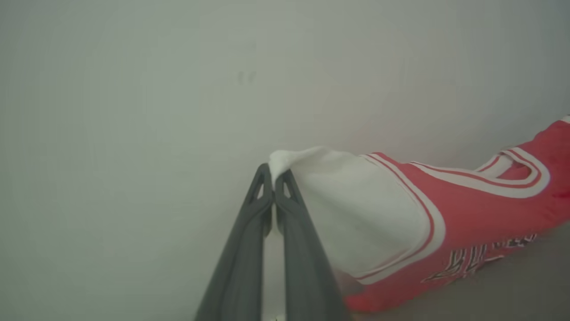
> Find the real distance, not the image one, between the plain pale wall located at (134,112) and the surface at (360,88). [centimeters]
About 26.7 cm.
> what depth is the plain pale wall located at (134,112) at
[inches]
About 9.3 in.
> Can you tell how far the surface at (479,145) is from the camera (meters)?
About 0.350 m.
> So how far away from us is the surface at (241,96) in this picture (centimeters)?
About 25.3 cm.
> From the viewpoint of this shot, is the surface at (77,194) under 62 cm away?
Yes.
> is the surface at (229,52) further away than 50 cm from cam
No.
